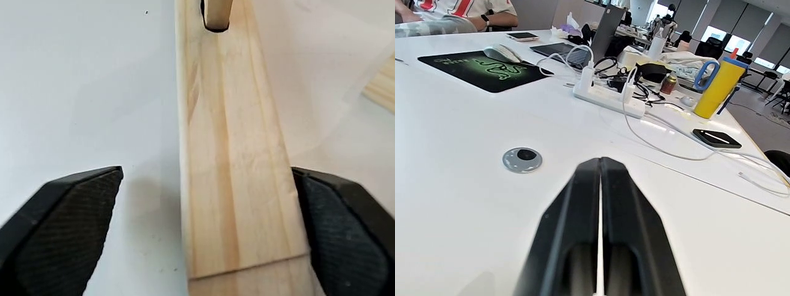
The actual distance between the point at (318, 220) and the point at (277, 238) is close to 1.4 centimetres.
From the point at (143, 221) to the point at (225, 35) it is 9.0 centimetres.
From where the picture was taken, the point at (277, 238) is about 7.0 centimetres away.
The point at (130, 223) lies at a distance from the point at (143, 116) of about 5.4 centimetres.
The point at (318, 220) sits 7.0 centimetres from the camera.
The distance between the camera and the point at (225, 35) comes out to 10.1 centimetres.
